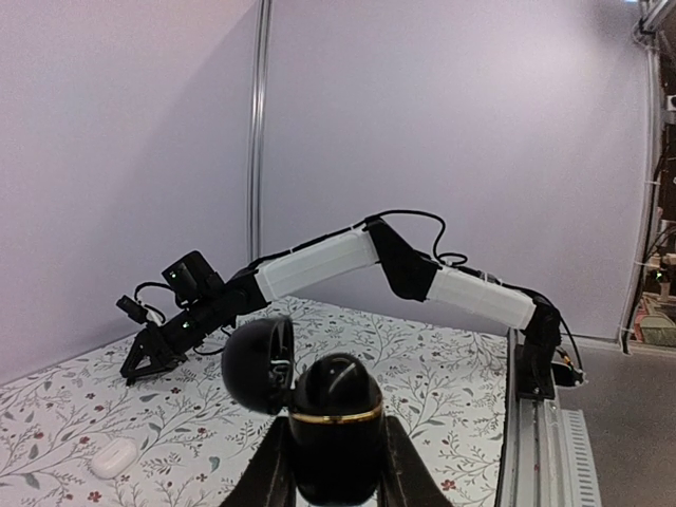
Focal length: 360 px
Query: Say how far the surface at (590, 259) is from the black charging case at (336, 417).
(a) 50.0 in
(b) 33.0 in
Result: (b)
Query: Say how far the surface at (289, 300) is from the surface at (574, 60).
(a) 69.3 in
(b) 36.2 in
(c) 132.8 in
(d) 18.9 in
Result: (b)
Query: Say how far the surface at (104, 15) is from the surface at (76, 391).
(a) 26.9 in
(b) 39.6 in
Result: (a)
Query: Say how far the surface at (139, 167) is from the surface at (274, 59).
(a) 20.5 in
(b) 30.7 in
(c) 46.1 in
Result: (a)
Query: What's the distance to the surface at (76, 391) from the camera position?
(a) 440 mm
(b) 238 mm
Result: (a)
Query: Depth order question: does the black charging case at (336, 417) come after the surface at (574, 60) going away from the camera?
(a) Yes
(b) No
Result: (b)
